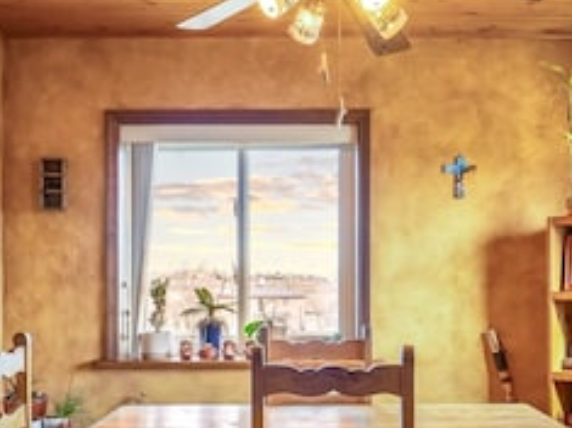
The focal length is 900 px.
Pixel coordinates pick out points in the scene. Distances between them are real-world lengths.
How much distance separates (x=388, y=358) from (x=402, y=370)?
226cm

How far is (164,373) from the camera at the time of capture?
436cm

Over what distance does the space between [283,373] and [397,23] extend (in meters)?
1.04

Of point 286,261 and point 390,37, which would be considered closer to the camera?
point 390,37

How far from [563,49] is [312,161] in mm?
1343

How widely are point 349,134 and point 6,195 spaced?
1708 mm

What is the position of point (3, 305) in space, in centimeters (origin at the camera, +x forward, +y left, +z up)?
(442, 138, -46)

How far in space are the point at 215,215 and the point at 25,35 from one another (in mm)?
1244

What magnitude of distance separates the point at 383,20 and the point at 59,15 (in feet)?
6.91

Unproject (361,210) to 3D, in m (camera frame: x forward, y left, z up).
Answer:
(4.43, -0.38, 0.01)

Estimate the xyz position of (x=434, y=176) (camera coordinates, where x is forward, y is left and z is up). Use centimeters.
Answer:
(442, -73, 18)

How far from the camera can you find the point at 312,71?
446cm

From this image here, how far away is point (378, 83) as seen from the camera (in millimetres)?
4459

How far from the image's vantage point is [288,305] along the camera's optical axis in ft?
14.8

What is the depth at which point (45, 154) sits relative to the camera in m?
4.48

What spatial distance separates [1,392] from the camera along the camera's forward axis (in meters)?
2.80

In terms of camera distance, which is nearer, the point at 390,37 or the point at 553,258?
the point at 390,37

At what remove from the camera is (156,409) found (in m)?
3.09

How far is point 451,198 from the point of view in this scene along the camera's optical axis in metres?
4.40

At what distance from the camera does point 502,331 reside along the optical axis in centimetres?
436
